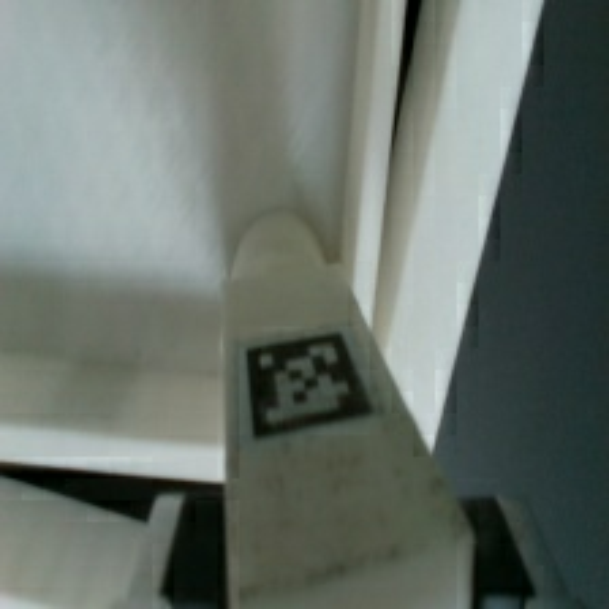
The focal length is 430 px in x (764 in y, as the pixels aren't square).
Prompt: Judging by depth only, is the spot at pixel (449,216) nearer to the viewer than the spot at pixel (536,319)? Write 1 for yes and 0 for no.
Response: 1

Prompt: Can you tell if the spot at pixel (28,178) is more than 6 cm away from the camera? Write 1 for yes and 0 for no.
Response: 1

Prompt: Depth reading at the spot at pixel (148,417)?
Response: roughly 13.0 cm

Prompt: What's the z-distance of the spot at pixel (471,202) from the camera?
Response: roughly 11.1 cm

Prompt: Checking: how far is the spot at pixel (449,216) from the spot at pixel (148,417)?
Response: roughly 9.3 cm

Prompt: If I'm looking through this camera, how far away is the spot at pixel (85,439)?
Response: roughly 12.5 cm

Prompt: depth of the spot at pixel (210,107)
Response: roughly 12.1 cm

